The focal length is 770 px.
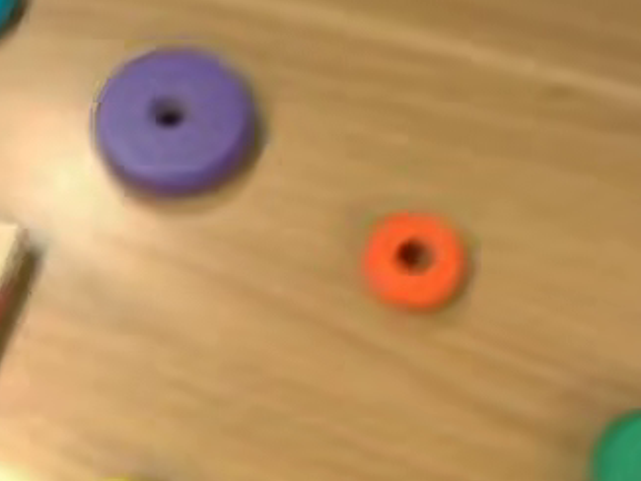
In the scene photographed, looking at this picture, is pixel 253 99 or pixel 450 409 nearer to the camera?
pixel 450 409

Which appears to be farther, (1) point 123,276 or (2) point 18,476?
(1) point 123,276

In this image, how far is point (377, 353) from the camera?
34.5 cm

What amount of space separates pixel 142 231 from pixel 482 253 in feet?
0.520

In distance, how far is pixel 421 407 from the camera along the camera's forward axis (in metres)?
0.338

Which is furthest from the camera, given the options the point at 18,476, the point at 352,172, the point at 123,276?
the point at 352,172

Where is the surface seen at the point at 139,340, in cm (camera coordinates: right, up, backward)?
(-8.2, -4.5, -33.9)

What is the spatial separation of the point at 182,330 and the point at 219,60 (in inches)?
5.29

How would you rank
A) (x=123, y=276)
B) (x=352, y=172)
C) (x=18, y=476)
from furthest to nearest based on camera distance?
(x=352, y=172), (x=123, y=276), (x=18, y=476)

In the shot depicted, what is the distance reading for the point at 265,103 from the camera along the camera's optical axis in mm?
391

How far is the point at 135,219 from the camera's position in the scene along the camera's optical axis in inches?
14.23

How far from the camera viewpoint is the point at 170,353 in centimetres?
33.8

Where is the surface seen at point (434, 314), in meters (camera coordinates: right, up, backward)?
(0.050, -0.033, -0.355)

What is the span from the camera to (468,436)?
1.098 ft

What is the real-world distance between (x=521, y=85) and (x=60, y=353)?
26.2 centimetres

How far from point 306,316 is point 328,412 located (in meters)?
0.044

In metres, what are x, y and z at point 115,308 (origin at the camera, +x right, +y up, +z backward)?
(-0.094, -0.031, -0.344)

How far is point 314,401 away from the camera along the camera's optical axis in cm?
33.5

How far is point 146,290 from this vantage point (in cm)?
34.8

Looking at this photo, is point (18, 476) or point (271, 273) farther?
point (271, 273)

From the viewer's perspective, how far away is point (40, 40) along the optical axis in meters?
0.398

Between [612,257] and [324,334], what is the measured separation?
13.7cm

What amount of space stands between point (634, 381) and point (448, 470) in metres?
0.091
